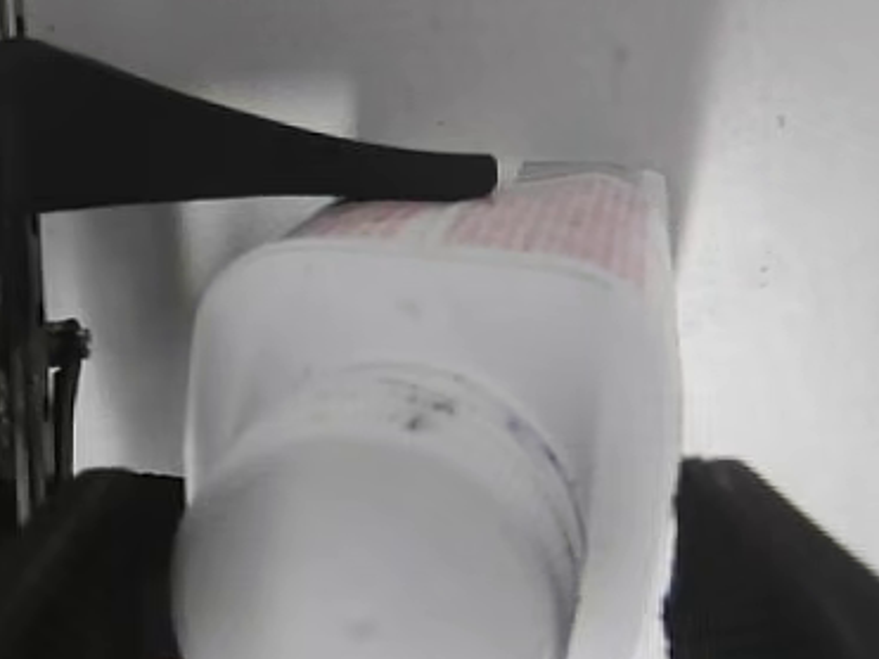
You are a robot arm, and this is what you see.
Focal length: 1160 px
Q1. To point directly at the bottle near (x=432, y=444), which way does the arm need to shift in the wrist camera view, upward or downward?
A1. up

